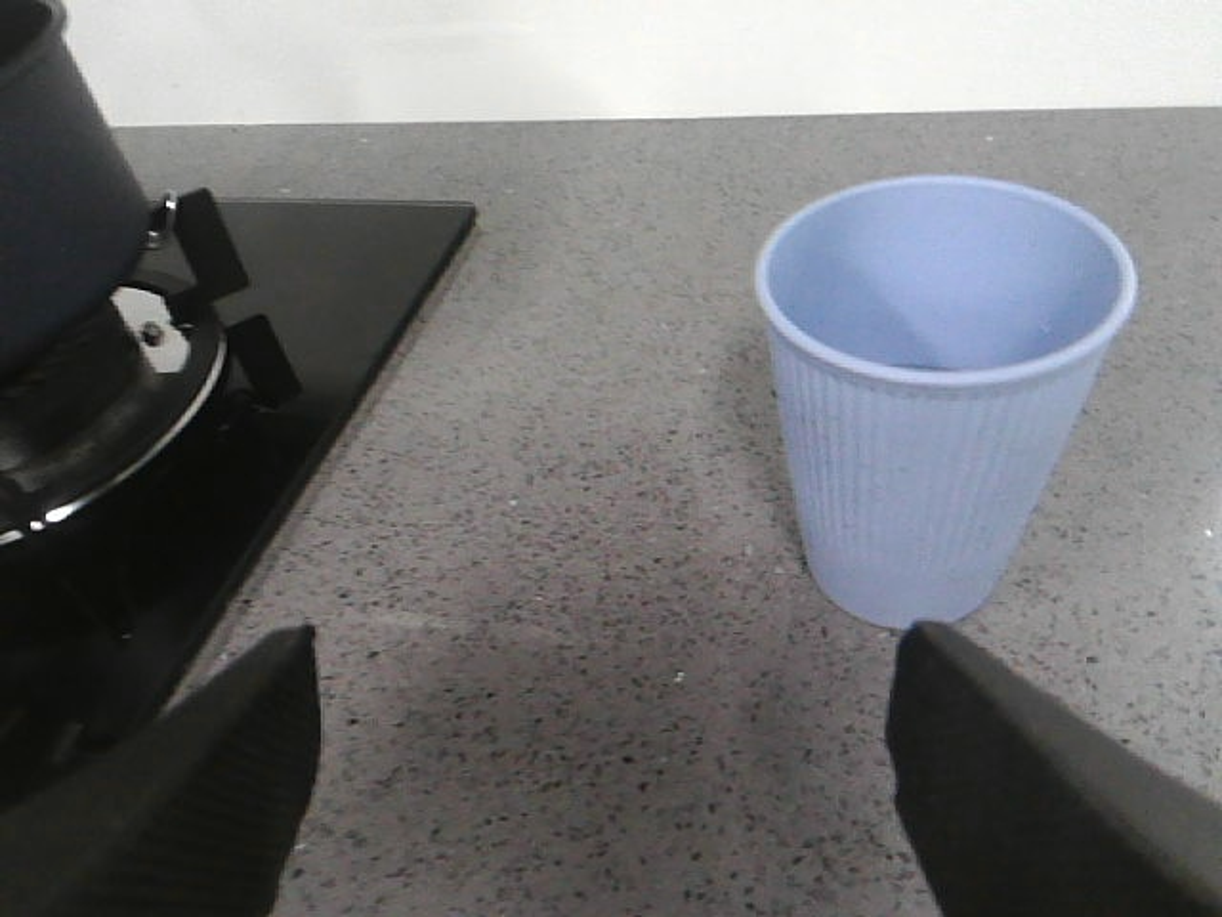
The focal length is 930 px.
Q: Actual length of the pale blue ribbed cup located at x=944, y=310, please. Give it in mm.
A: around 115 millimetres
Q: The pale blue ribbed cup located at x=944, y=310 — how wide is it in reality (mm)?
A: I'd say 77 millimetres.
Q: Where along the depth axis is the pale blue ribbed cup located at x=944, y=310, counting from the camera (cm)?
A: The pale blue ribbed cup located at x=944, y=310 sits about 26.2 centimetres away.
